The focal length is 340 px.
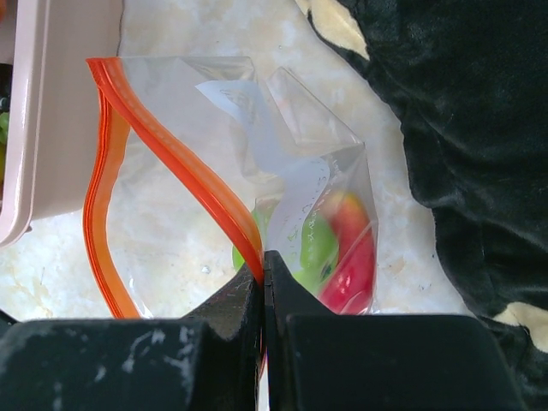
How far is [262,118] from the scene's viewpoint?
14.17 inches

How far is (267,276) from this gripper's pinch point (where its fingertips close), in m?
0.04

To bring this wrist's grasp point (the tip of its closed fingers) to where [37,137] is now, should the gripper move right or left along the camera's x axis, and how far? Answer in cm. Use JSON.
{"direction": "left", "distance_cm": 14.6}

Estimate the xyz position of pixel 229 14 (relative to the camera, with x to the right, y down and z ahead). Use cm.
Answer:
(-4.5, -19.5, 33.3)

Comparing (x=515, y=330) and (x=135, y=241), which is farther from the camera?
(x=135, y=241)

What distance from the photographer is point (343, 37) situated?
0.28 meters

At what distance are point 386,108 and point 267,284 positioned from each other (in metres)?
0.28

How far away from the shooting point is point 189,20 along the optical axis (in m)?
0.34

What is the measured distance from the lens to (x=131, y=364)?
0.03m

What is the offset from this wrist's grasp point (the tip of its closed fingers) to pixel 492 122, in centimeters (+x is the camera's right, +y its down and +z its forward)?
(14.1, -7.4, 5.9)

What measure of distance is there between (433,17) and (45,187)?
27.3cm

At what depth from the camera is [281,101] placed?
0.34 meters

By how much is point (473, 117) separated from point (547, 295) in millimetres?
132

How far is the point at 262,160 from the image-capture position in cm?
36.0

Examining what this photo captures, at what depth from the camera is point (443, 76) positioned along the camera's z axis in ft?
0.72

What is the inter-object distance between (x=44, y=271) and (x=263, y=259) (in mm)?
340

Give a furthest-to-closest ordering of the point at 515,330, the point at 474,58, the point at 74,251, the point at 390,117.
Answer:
the point at 74,251
the point at 390,117
the point at 515,330
the point at 474,58

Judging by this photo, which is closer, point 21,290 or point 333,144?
point 333,144

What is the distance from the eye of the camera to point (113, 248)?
0.35 metres

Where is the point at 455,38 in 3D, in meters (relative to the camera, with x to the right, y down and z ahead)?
(0.108, -0.101, 0.198)

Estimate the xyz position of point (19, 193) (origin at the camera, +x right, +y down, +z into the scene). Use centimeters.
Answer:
(-15.7, -0.9, 20.4)

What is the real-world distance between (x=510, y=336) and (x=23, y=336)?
13.64 inches

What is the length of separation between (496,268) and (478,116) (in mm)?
120

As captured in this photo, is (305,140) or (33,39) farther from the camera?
(305,140)

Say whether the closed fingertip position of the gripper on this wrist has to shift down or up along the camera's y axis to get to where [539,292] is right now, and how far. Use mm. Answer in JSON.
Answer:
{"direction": "down", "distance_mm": 38}

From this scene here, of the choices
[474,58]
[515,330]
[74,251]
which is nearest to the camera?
[474,58]

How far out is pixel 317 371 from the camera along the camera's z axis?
0.03m
